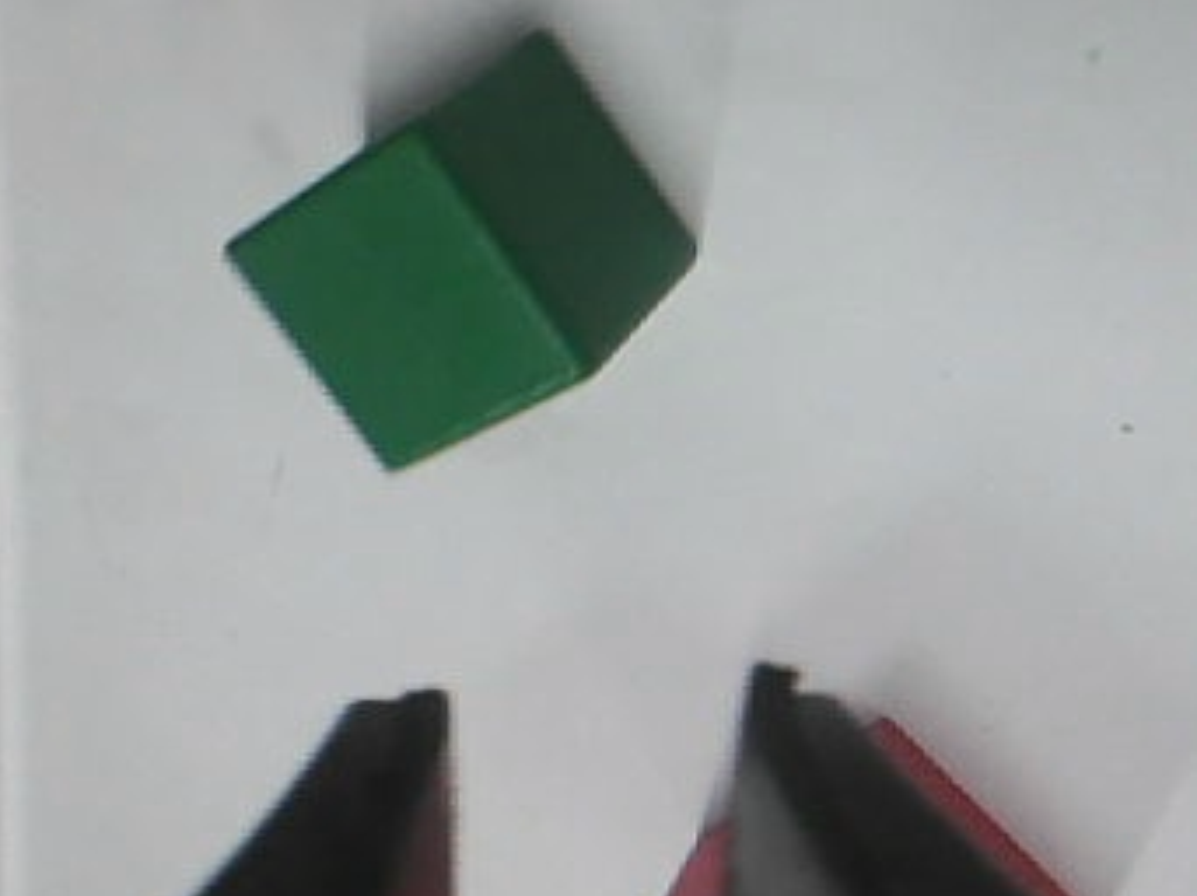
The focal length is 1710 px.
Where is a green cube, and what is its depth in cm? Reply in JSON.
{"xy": [484, 253], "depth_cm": 25.8}
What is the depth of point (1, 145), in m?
0.36
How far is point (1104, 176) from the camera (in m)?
0.26
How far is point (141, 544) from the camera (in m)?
0.40
